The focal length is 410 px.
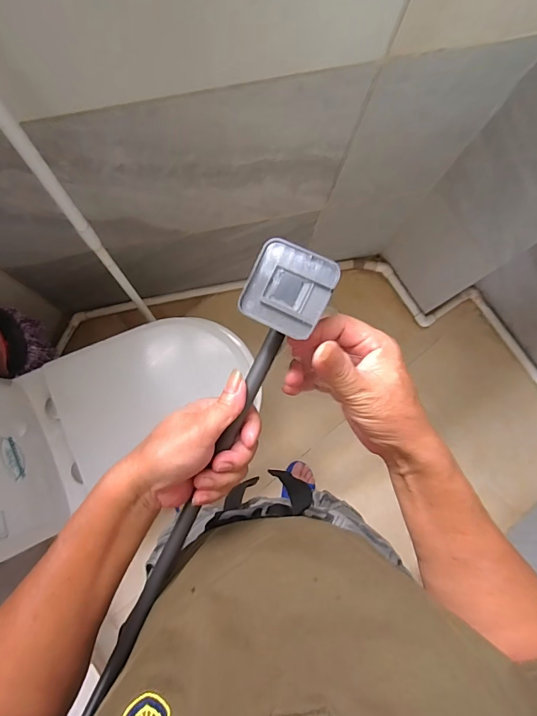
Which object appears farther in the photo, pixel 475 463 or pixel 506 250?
pixel 475 463

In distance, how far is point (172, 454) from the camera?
304 mm

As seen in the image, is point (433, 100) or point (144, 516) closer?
point (144, 516)

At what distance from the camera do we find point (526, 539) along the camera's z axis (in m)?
1.25

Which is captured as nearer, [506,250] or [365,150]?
[365,150]

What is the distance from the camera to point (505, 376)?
1453 mm

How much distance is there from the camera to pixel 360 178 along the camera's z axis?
1.01 metres

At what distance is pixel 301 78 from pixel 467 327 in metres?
1.05

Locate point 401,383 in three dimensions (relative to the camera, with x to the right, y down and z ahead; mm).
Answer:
(99, 21, 318)

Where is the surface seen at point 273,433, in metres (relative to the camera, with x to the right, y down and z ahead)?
(0.013, 0.267, 1.405)

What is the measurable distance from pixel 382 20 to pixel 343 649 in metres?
0.74

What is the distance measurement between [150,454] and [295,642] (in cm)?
16.5

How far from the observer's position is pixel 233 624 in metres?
0.26

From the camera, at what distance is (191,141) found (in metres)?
0.73

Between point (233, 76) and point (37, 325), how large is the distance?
28.55 inches

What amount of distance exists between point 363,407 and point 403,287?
1.23 m

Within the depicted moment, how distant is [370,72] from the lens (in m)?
0.70

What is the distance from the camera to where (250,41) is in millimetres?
597

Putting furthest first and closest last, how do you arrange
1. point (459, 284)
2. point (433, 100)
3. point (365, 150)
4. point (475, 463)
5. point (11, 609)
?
point (475, 463) → point (459, 284) → point (365, 150) → point (433, 100) → point (11, 609)

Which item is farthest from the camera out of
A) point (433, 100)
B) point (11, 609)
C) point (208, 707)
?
point (433, 100)

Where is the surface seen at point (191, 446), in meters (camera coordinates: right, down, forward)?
(-0.061, 0.070, 0.309)

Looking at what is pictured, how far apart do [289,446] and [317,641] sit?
115.3cm

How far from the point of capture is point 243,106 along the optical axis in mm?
692
